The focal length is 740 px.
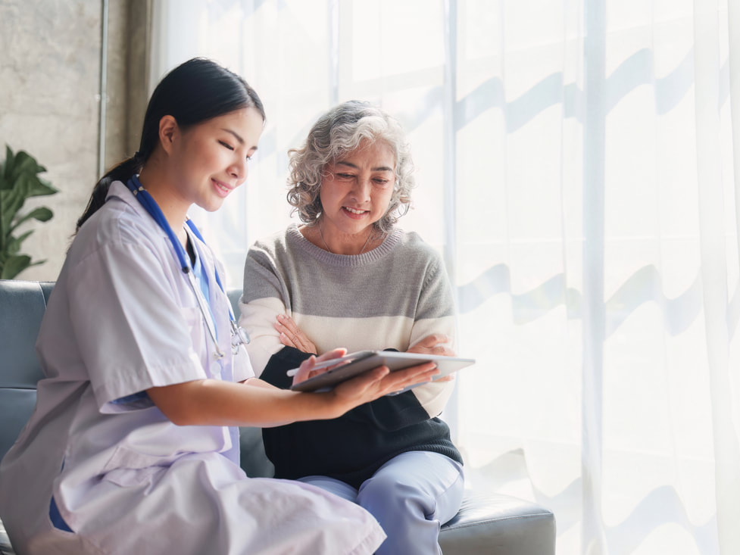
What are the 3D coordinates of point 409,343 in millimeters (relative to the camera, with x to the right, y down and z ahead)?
(97, 162, 1808)

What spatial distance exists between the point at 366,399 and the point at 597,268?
1.13 m

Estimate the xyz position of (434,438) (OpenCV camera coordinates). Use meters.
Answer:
(0.15, 0.38, 1.75)

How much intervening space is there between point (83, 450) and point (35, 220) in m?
2.91

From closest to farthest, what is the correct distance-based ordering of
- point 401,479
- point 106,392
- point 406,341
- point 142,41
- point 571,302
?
point 106,392 < point 401,479 < point 406,341 < point 571,302 < point 142,41

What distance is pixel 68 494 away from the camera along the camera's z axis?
1.09 metres

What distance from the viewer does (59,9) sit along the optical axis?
12.2 ft

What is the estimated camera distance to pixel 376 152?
182 cm

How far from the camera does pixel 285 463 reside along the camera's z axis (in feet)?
5.74

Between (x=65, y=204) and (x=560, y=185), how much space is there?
106 inches

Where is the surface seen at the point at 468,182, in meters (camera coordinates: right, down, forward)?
(0.32, -0.30, 2.37)

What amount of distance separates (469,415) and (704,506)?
0.73 metres

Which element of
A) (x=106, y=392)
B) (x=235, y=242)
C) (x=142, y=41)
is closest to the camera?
(x=106, y=392)

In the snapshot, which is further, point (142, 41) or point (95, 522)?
point (142, 41)

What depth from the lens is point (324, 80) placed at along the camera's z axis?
295 centimetres

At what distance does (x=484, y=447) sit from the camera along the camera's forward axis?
2335 mm

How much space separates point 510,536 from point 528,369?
0.67 meters

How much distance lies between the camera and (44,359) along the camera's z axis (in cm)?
125

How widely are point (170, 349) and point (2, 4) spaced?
3152 millimetres

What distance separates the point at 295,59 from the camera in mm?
3047

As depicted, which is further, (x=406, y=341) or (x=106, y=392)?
(x=406, y=341)

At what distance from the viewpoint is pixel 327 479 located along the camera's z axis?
1641mm
